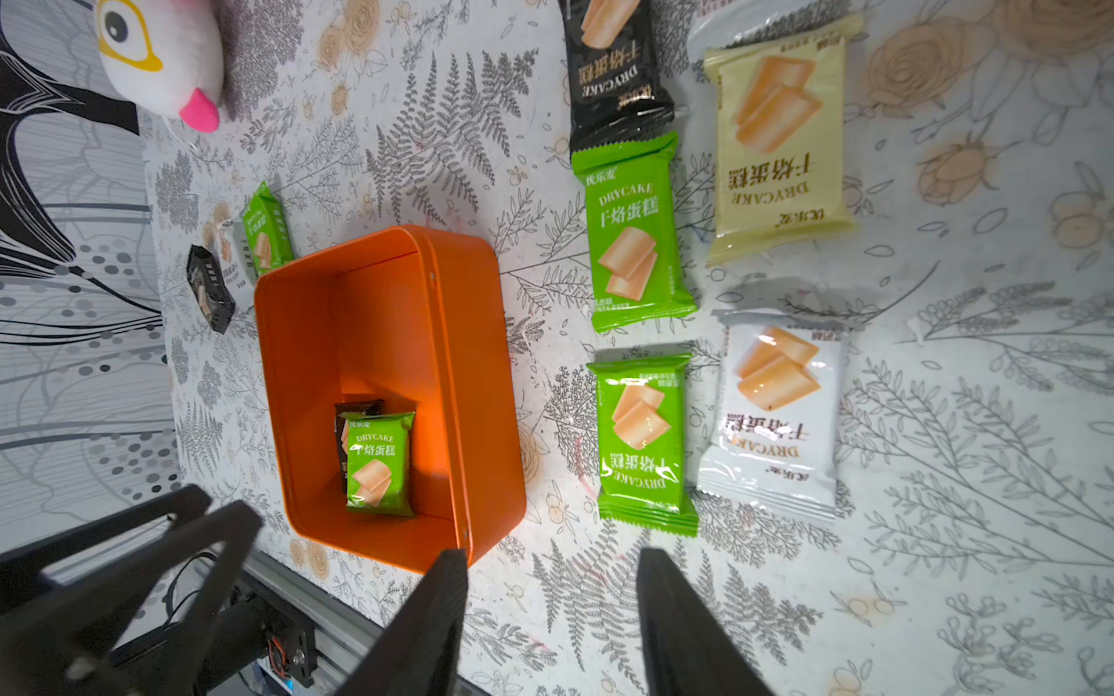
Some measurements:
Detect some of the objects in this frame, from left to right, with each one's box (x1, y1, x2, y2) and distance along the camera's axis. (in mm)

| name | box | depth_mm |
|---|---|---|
| white plush toy | [95, 0, 223, 133] | 333 |
| black snack packet | [186, 245, 236, 334] | 428 |
| white snack packet | [210, 219, 258, 314] | 388 |
| green snack packet | [244, 182, 295, 275] | 355 |
| orange plastic box | [255, 226, 526, 573] | 284 |
| black snack packet | [334, 399, 384, 496] | 302 |
| green snack packet | [342, 412, 415, 517] | 284 |
| black snack packet | [559, 0, 674, 151] | 180 |
| green snack packet | [572, 133, 697, 332] | 188 |
| green snack packet | [586, 354, 699, 536] | 191 |
| white snack packet | [697, 311, 847, 521] | 164 |
| yellow snack packet | [704, 15, 862, 267] | 153 |

